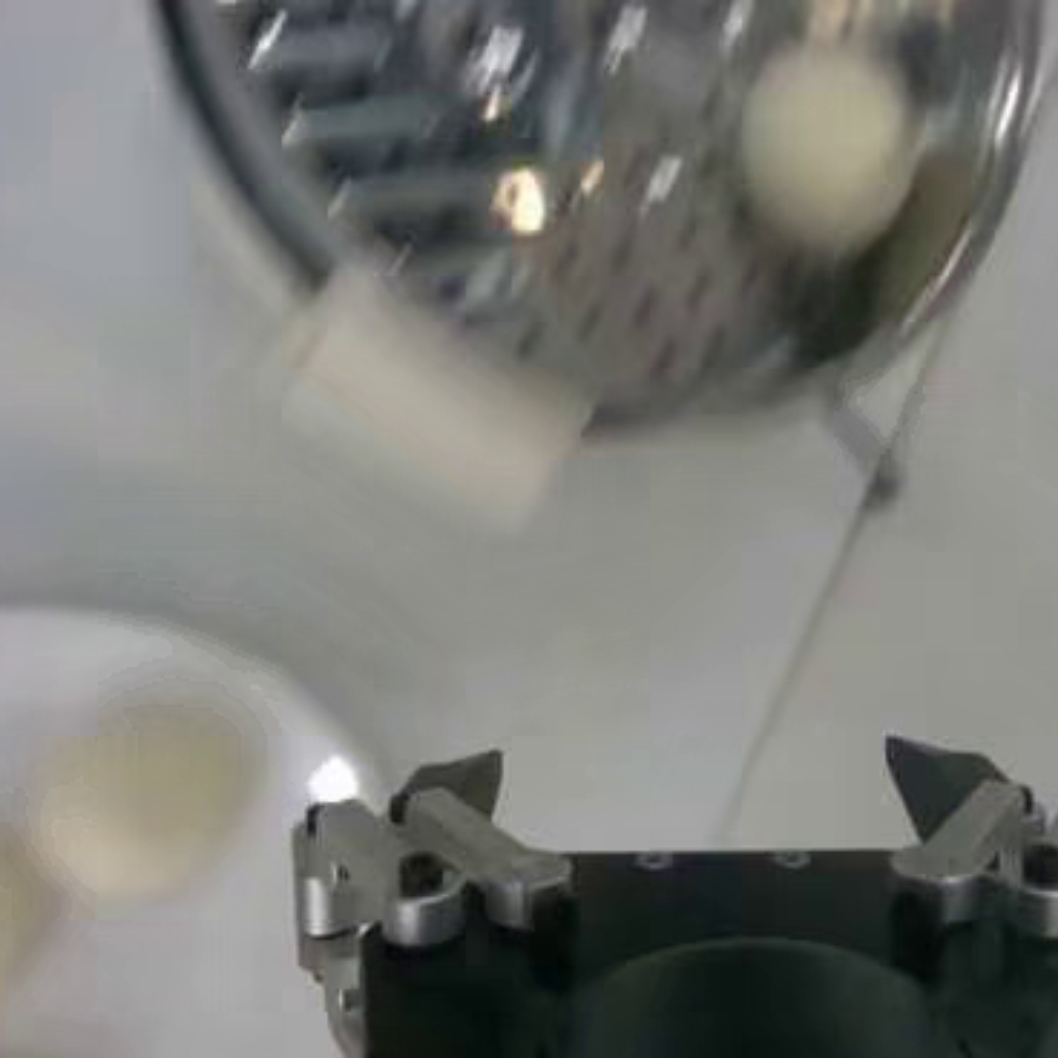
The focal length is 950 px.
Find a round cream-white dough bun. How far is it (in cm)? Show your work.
Location: (832, 116)
Edges: (740, 149), (915, 149)
Span in pixels = 915 - 740 = 175 px
Real span ≈ 7.1 cm
Depth = focal length × real span / span in pixels = 950 × 7.1 / 175 = 38.5 cm
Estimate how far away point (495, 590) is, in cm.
50.6
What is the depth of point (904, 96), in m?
0.379
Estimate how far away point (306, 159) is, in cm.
31.5
